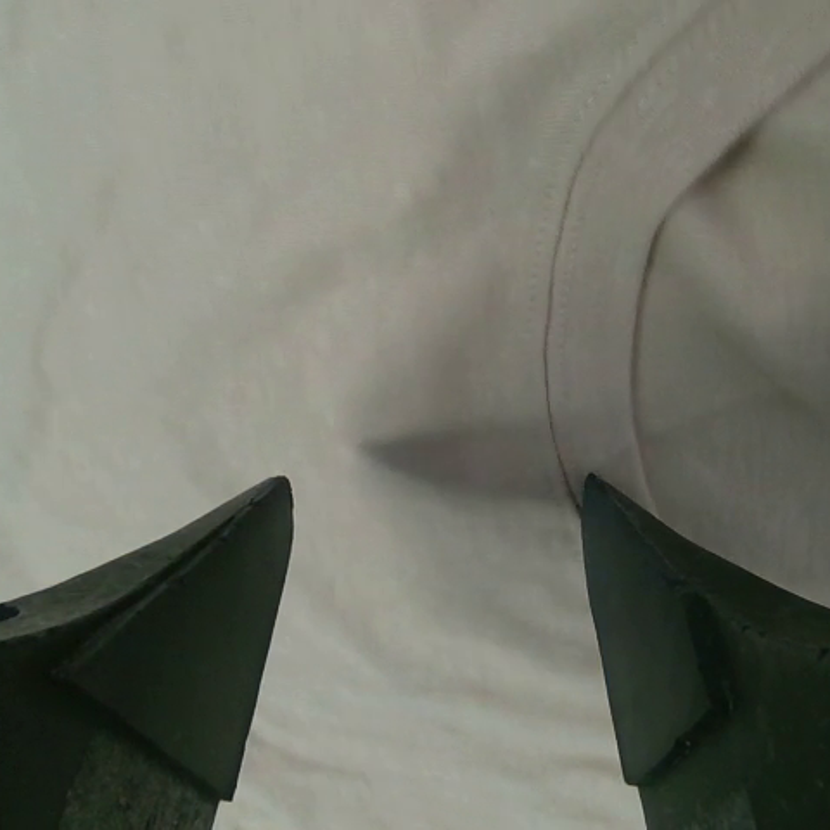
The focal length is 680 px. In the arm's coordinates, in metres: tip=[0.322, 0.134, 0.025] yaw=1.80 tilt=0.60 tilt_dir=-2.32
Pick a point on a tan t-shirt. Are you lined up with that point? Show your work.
Tan t-shirt: pixel (431, 260)
Where the gripper would land if lowered straight down: (457, 470)
Gap right in the picture ~ -0.005 m
Gap up in the picture ~ 0.049 m
Picture right, in the arm's axes = (cos(yaw), sin(yaw)) = (cos(1.80), sin(1.80)) = (-0.227, 0.974)
Picture up, in the arm's axes = (-sin(yaw), cos(yaw)) = (-0.974, -0.227)
Move = gap right * picture right + gap up * picture up = -0.005 * (-0.227, 0.974) + 0.049 * (-0.974, -0.227) = (-0.047, -0.016) m
New position = tip + move = (0.322, 0.134) + (-0.047, -0.016) = (0.275, 0.118) m
Distance to move = sqrt((-0.047)**2 + (-0.016)**2) = 0.050 m
Lined up (within 0.02 m)? 0.050 >= 0.02, so no
